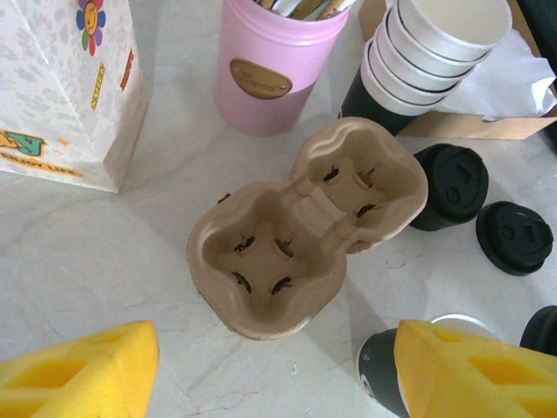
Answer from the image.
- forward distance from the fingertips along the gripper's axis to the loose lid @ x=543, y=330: 48 millimetres
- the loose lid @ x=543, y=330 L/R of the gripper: right
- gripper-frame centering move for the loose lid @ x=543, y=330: right by 124 millimetres, down by 46 millimetres
